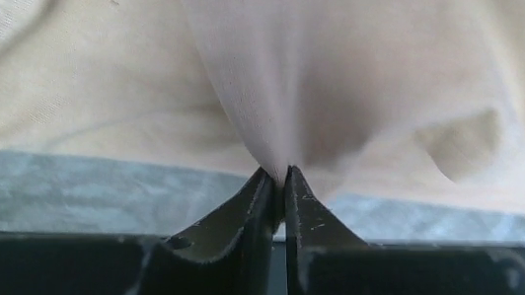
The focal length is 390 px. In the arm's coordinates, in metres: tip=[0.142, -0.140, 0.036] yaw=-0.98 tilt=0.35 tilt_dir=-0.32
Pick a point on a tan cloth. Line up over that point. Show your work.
Tan cloth: at (401, 42)
Going straight down, the gripper lands at: (273, 153)
Gap right in the picture ~ 0.054 m
Gap up in the picture ~ 0.040 m
Picture right, in the arm's axes = (cos(yaw), sin(yaw)) = (cos(-0.98), sin(-0.98)) = (0.557, -0.830)
Picture up, in the arm's axes = (-sin(yaw), cos(yaw)) = (0.830, 0.557)
Move = gap right * picture right + gap up * picture up = 0.054 * (0.557, -0.830) + 0.040 * (0.830, 0.557) = (0.063, -0.023) m
Goal = tip + move = (0.142, -0.140) + (0.063, -0.023) = (0.205, -0.163) m
Distance to move = sqrt(0.063**2 + (-0.023)**2) = 0.067 m
Lined up before the move (within 0.02 m)? 0.067 >= 0.02, so no
